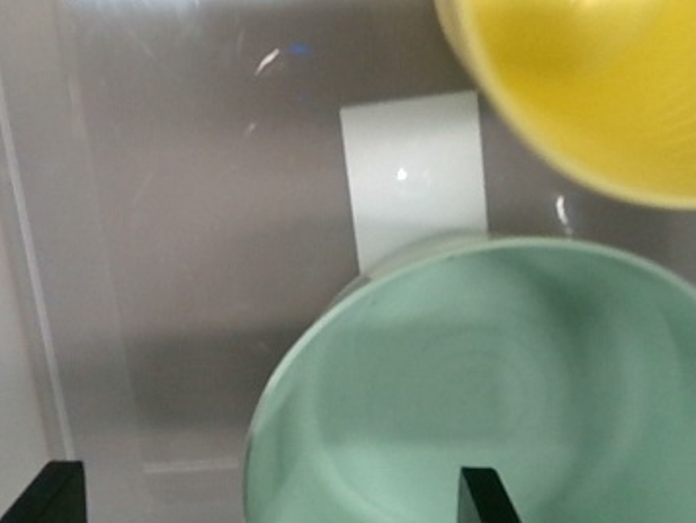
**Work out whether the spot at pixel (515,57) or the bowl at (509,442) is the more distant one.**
the bowl at (509,442)

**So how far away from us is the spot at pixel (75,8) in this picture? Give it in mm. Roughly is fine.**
183 mm

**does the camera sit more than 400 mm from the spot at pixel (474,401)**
no

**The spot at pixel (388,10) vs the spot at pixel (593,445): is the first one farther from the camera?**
no

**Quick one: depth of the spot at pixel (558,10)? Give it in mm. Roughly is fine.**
186 mm

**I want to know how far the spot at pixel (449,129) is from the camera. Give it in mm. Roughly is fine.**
196 mm

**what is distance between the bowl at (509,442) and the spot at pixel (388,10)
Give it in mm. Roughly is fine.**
126 mm

